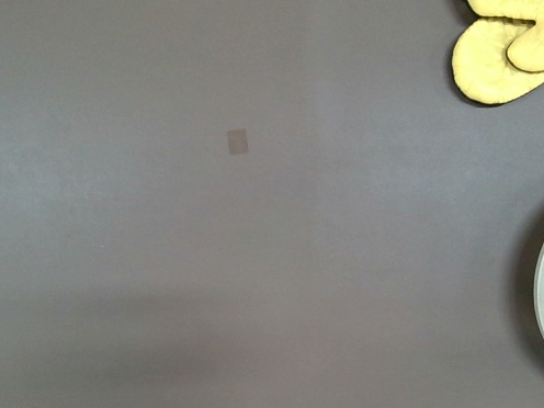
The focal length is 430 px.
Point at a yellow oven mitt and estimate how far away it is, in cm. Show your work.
Position in the image: (485, 75)
Edges: (471, 26), (524, 93)
Size in pixels = sqrt((524 - 471)^2 + (93 - 26)^2) = 85 px
Physical size: about 9.8 cm
Depth = focal length * physical size / size in pixels = 430 * 9.8 / 85 = 49.6 cm
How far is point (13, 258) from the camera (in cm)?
56.4
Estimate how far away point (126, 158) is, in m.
0.540
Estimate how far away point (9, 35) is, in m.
0.532
